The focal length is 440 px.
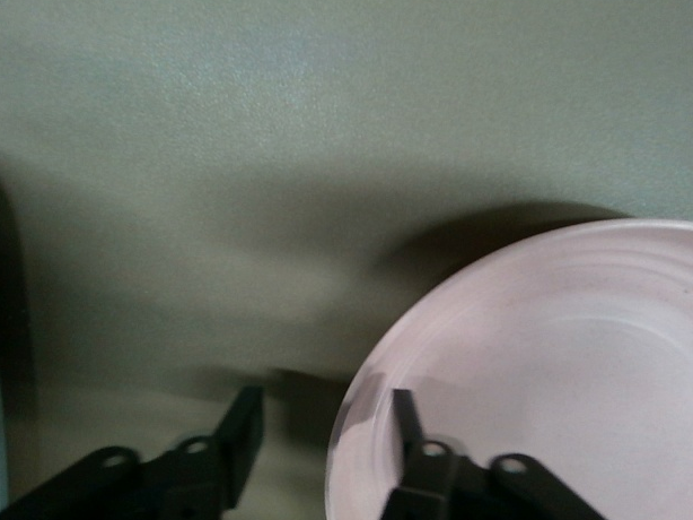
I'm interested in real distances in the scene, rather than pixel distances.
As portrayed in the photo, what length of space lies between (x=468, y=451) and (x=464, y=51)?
0.147 meters

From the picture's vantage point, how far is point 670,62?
0.456 ft

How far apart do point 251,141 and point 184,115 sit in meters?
0.024

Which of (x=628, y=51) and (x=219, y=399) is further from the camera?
(x=219, y=399)

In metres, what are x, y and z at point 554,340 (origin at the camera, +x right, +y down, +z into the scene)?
(0.077, 0.030, 0.160)

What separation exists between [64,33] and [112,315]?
0.316 ft

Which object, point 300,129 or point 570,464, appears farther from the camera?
point 570,464

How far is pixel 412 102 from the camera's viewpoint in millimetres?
144

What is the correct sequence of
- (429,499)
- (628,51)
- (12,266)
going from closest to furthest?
1. (429,499)
2. (628,51)
3. (12,266)

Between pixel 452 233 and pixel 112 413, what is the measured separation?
148 mm

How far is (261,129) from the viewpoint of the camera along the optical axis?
0.482 ft

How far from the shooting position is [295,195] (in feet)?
0.497

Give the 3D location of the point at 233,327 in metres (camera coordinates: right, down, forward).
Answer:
(-0.042, 0.025, 0.163)

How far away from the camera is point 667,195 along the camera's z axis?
149mm

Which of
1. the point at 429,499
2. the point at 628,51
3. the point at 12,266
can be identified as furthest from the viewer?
the point at 12,266

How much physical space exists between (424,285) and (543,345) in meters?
0.050

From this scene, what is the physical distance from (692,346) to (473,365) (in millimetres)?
81

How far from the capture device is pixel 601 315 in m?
0.157

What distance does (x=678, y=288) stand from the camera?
0.153 meters

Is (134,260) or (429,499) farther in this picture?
(134,260)

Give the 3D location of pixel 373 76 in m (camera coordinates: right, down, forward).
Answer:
(0.009, -0.060, 0.142)

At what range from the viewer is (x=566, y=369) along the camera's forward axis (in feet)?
0.534

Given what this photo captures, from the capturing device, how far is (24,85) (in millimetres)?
145
